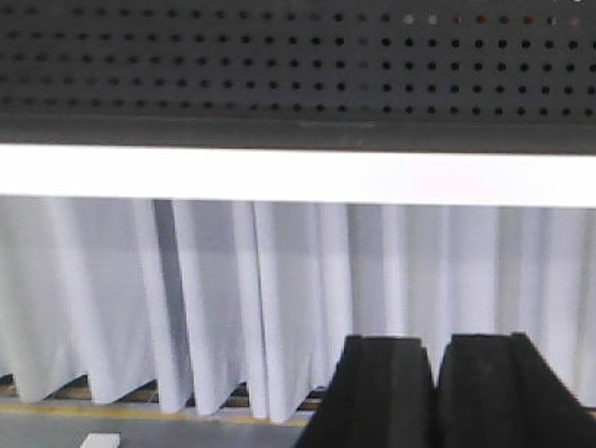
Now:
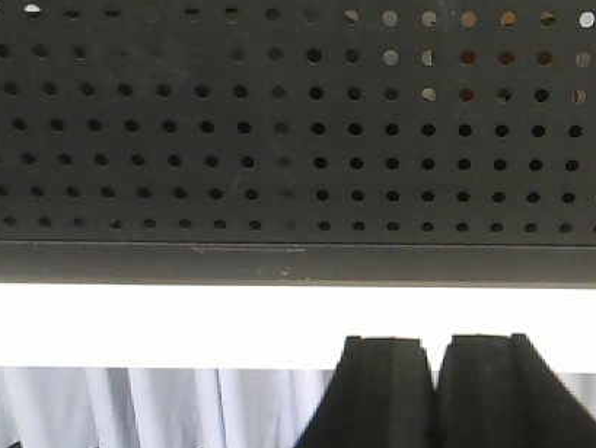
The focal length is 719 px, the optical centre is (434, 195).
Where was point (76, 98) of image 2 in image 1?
[235, 21]
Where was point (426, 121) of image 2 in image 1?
[454, 37]
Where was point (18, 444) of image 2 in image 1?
[83, 376]
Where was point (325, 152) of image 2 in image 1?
[389, 58]
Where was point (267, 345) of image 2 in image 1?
[349, 185]
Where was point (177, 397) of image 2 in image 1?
[225, 333]
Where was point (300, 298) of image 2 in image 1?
[370, 158]
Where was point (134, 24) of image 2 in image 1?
out of view
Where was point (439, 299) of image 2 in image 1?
[461, 160]
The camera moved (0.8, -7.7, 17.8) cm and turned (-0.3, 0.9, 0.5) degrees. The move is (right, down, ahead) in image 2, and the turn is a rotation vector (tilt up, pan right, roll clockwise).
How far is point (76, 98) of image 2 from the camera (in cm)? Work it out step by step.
Match in image 1: (235, 21)
Lens distortion: small
Without the rotation = (235, 21) rotated by (0.3, -0.9, -0.5) degrees = (221, 18)
Disparity in x = 221 - 76 = 145 px
Pixels from centre = 221 - 434 = -213 px
Depth = (focal length · move right - pixels from centre · move ahead) / disparity = (719 · 0.8 - (-213) · 17.8) / 145 = (575.2 - (-3791.4)) / 145 = 4366.6 / 145 = 30.1 cm
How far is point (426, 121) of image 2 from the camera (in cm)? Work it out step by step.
Match in image 1: (454, 37)
Lens distortion: small
Without the rotation = (454, 37) rotated by (0.3, -0.9, -0.5) degrees = (441, 33)
Disparity in y = 33 - 121 = -88 px
Pixels from centre = 33 - 195 = -162 px
Depth = (focal length · move down - pixels from centre · move ahead) / disparity = (719 · (-7.7) - (-162) · 17.8) / (-88) = (-5536.3 - (-2883.6)) / (-88) = -2652.7 / (-88) = 30.1 cm
